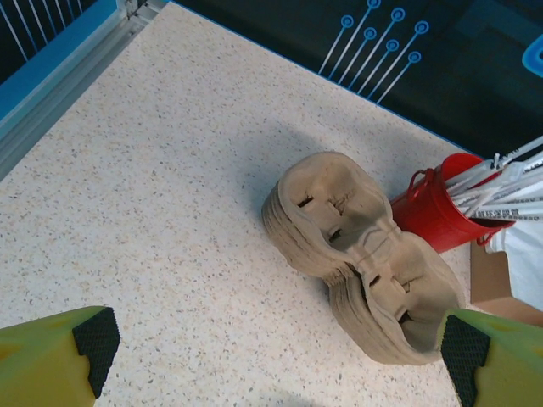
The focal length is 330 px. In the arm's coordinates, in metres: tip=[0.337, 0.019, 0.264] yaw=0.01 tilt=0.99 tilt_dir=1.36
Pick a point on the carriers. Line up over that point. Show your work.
Carriers: pixel (355, 254)
Spot straight below the gripper: (191, 358)
Gap right in the picture ≈ 0.128 m
Gap up in the picture ≈ 0.085 m
Picture right, in the arm's axes = (cos(yaw), sin(yaw)) = (cos(0.01), sin(0.01)) = (1.000, 0.010)
Picture up, in the arm's axes = (-sin(yaw), cos(yaw)) = (-0.010, 1.000)
Move = gap right * picture right + gap up * picture up = 0.128 * (1.000, 0.010) + 0.085 * (-0.010, 1.000) = (0.127, 0.086) m
Goal = tip + move = (0.337, 0.019) + (0.127, 0.086) = (0.464, 0.105) m
Length of the move = sqrt(0.127^2 + 0.086^2) = 0.153 m
Lined up already (within 0.02 m)? 0.153 >= 0.02, so no
